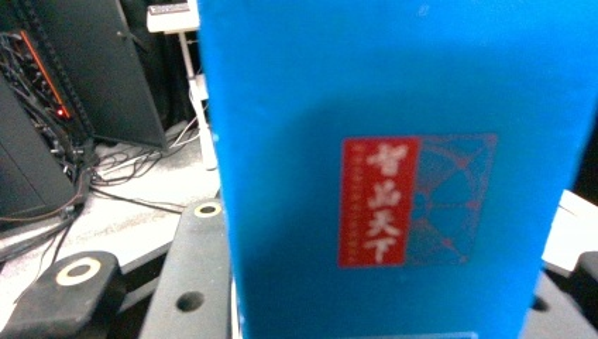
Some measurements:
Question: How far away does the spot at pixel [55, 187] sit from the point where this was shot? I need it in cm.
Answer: 129

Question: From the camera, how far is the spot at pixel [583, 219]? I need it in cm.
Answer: 40

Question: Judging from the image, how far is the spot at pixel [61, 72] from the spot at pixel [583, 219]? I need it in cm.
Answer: 198

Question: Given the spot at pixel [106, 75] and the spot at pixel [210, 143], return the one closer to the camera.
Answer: spot at pixel [106, 75]

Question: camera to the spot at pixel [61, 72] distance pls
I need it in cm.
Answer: 150

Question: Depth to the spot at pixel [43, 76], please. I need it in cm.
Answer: 148

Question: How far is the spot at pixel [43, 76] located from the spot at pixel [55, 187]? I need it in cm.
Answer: 60

